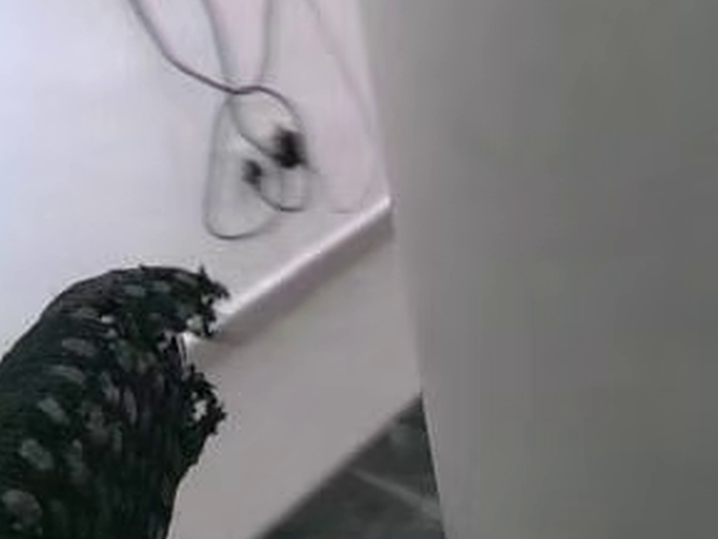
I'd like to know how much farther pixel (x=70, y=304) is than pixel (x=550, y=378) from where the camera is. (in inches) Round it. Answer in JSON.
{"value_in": 1}
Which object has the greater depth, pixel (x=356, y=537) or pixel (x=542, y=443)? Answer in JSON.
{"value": "pixel (x=356, y=537)"}
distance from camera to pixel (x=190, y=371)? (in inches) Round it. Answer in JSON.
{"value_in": 4}
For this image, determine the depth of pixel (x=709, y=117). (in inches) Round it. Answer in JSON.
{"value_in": 2}
